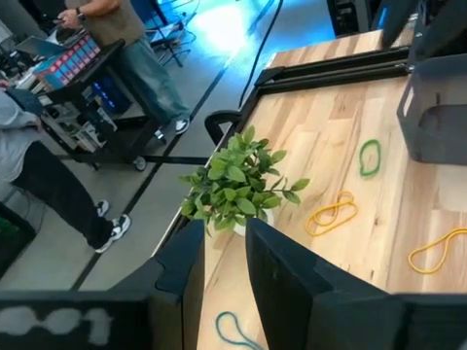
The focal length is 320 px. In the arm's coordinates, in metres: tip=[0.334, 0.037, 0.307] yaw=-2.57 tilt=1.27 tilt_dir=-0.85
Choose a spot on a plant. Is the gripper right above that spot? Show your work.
Plant: at (230, 197)
Going straight down, the gripper lands: below the picture
Gap right in the picture ≈ -0.051 m
Gap up in the picture ≈ 0.215 m
Picture right, in the arm's axes = (cos(yaw), sin(yaw)) = (cos(-2.57), sin(-2.57)) = (-0.841, -0.541)
Picture up, in the arm's axes = (-sin(yaw), cos(yaw)) = (0.541, -0.841)
Move = gap right · picture right + gap up · picture up = -0.051 · (-0.841, -0.541) + 0.215 · (0.541, -0.841) = (0.159, -0.153) m
Goal = tip + move = (0.334, 0.037) + (0.159, -0.153) = (0.493, -0.116) m
Distance to move = √(0.159² + (-0.153)²) = 0.221 m
Lined up (within 0.02 m)? 0.221 ≥ 0.02, so no
